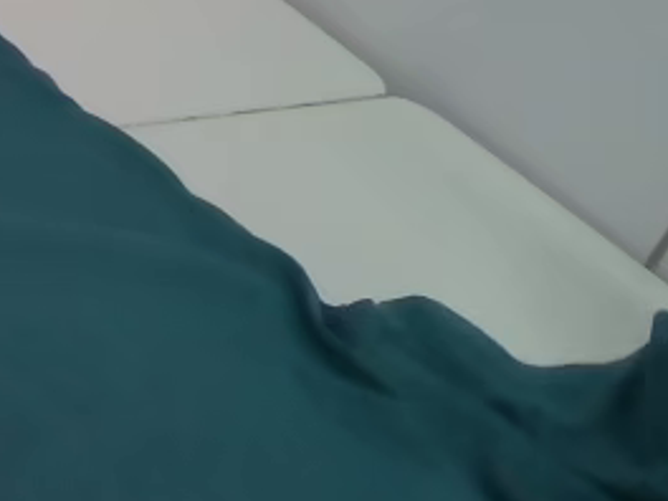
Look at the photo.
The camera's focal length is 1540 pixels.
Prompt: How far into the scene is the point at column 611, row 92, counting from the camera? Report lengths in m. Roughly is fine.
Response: approximately 0.86m

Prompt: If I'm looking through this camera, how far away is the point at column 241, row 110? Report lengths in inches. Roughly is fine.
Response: approximately 30in

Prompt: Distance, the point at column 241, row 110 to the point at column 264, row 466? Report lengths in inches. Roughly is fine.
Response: approximately 12in

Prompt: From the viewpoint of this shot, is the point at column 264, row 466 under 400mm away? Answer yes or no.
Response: no

